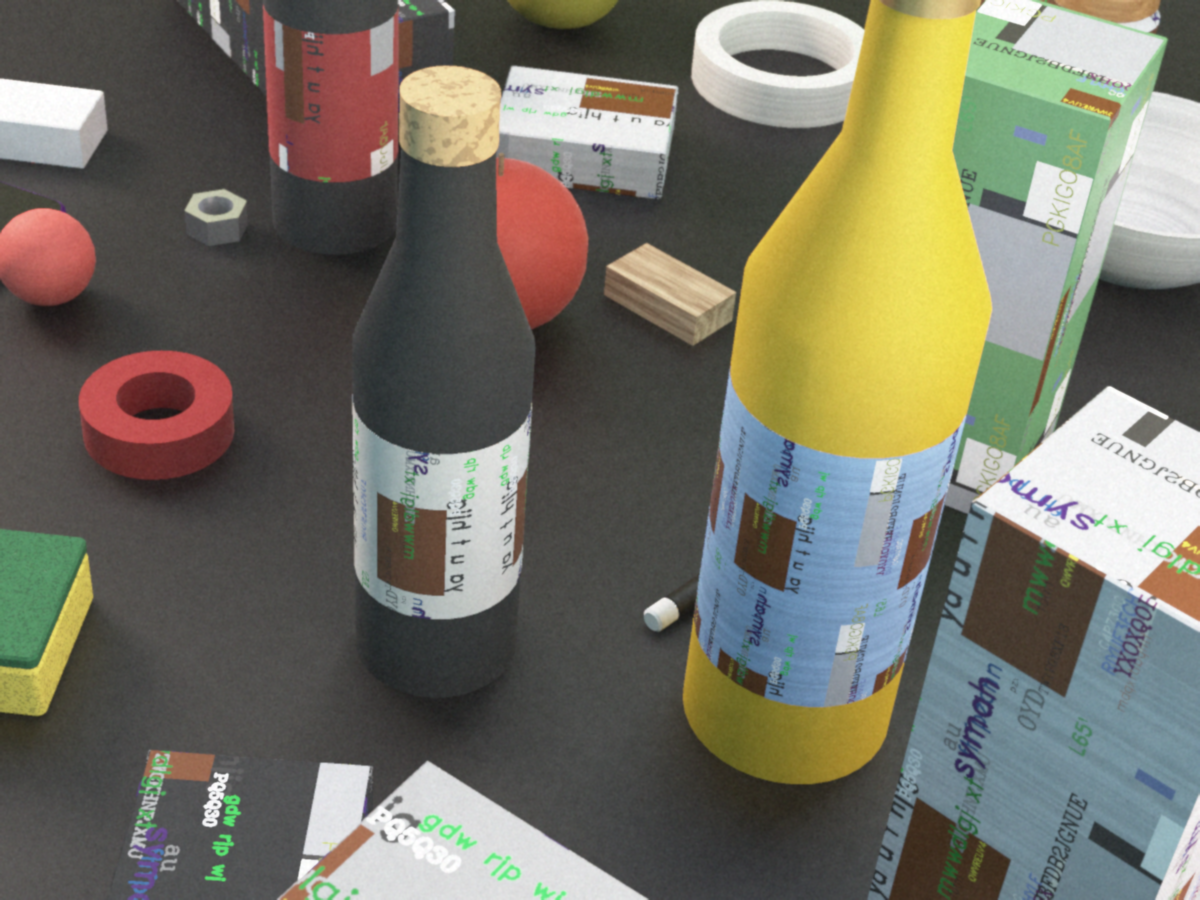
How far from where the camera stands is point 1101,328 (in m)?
0.903

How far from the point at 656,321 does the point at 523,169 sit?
97 millimetres

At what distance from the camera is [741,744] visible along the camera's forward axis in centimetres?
66.7

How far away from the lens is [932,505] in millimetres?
606

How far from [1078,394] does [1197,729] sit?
42.6 centimetres

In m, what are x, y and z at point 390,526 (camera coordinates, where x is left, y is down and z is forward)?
(0.071, 0.026, 0.643)

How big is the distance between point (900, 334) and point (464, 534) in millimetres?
172

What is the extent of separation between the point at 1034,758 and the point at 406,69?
0.587m

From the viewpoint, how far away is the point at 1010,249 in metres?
0.712

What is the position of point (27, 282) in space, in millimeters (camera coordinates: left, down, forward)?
(249, -73, 831)

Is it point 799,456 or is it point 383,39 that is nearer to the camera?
point 799,456

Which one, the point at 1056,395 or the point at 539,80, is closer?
the point at 1056,395

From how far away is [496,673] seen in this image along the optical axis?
69.9cm

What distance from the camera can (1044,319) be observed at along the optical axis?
2.368 ft

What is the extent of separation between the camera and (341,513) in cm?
76.4

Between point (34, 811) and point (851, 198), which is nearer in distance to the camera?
point (851, 198)

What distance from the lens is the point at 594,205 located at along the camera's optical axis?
0.953 m
